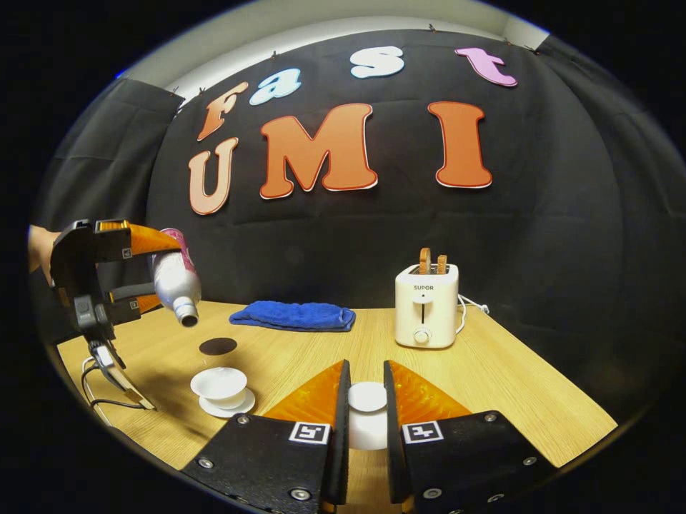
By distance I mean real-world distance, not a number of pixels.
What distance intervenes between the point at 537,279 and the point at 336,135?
741 mm

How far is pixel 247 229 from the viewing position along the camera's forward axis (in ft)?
2.40

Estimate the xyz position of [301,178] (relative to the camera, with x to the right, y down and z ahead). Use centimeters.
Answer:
(-13.0, -26.9, 64.7)

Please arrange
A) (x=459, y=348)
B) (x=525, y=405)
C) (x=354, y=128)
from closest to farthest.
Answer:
(x=525, y=405), (x=459, y=348), (x=354, y=128)

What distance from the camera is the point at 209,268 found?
816 mm

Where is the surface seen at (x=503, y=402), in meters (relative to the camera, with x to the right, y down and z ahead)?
(0.202, 0.217, 0.182)

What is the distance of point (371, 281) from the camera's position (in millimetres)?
648

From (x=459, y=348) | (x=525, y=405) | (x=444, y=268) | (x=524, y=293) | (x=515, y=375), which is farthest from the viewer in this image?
(x=524, y=293)

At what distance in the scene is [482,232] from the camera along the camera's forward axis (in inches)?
20.21

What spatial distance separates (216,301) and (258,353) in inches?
21.02

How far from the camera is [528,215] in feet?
1.46

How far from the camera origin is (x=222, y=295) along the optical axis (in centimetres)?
81.5

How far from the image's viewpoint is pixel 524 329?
48.4 cm

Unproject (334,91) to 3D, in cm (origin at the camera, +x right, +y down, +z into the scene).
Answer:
(-4.5, -62.6, 57.0)

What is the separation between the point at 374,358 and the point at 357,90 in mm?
836

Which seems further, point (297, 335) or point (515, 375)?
point (297, 335)

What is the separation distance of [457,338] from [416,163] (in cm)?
49.1

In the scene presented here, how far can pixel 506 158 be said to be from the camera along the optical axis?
1.421 ft

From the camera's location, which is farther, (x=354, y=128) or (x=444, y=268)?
(x=354, y=128)

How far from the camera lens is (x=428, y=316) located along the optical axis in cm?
37.9

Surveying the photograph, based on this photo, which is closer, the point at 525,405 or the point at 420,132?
the point at 525,405

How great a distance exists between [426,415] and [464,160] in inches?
24.03

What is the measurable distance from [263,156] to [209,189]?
296 mm
